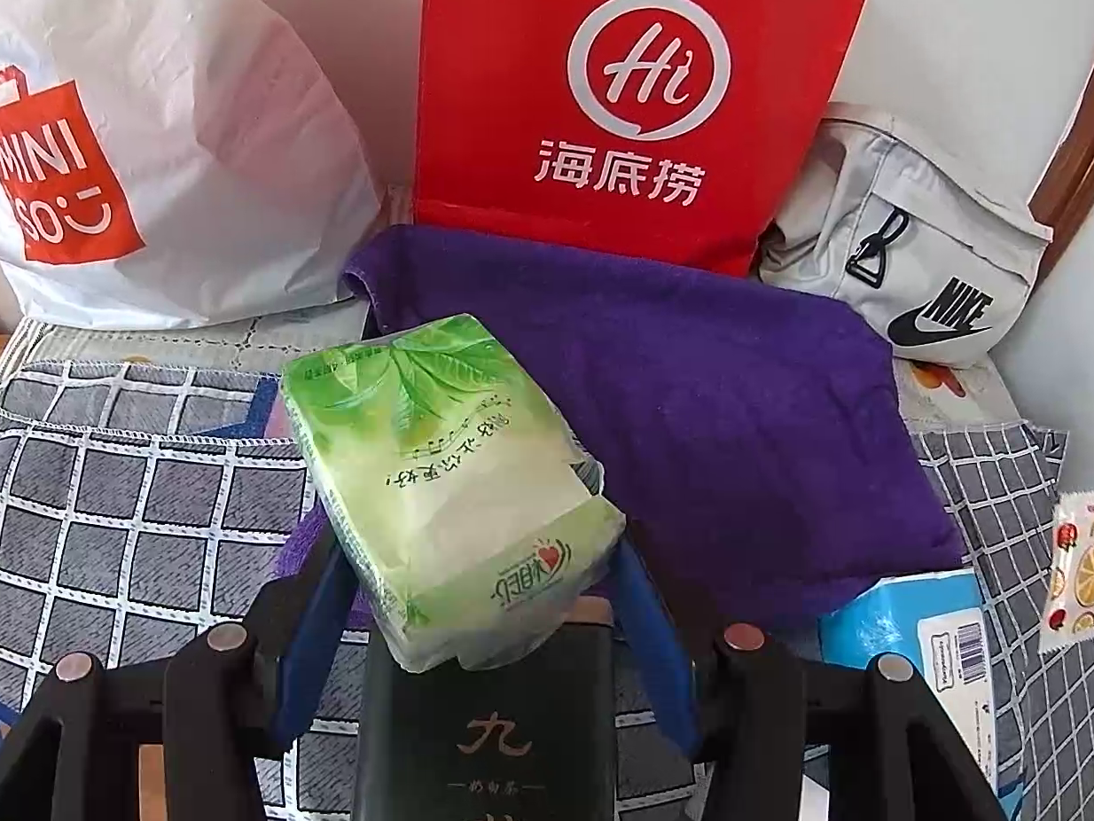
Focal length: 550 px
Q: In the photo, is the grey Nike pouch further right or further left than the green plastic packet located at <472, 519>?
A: right
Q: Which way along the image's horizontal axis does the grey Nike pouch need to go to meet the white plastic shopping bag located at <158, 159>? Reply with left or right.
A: left
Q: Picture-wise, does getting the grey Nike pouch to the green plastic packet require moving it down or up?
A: down
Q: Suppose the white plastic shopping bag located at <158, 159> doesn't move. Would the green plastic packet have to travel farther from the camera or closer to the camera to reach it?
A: farther
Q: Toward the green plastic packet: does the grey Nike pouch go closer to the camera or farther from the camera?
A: closer
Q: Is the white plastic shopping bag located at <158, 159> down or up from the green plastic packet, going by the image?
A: up
